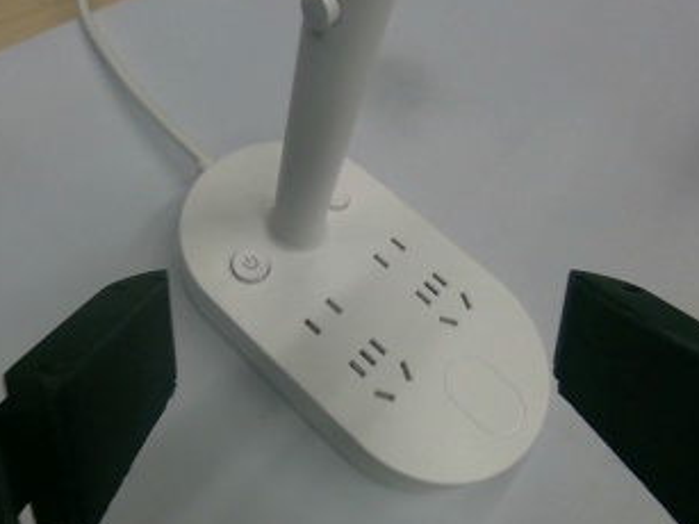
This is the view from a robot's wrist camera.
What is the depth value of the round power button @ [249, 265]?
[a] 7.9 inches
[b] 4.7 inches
[a] 7.9 inches
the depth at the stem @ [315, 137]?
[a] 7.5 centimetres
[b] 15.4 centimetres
[b] 15.4 centimetres
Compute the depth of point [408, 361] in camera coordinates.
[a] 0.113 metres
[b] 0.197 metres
[b] 0.197 metres
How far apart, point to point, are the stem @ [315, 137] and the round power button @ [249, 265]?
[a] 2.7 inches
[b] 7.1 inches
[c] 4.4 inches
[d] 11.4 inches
[a] 2.7 inches
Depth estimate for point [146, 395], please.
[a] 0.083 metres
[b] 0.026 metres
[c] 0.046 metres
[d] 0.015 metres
[a] 0.083 metres
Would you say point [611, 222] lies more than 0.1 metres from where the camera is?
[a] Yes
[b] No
[a] Yes
